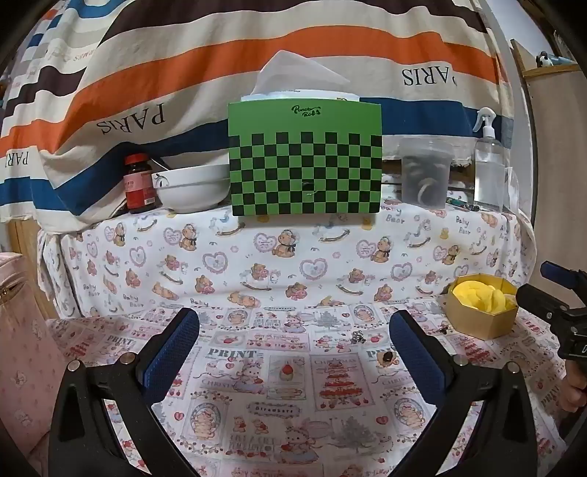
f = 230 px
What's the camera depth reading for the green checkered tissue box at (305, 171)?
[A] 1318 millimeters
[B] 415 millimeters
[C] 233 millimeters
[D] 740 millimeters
C

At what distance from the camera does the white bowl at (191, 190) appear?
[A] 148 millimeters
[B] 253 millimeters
B

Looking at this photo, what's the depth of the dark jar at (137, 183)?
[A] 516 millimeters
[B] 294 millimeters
B

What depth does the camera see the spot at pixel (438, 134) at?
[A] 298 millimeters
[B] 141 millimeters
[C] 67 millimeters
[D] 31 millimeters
A

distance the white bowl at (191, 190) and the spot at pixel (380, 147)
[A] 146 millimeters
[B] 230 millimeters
B

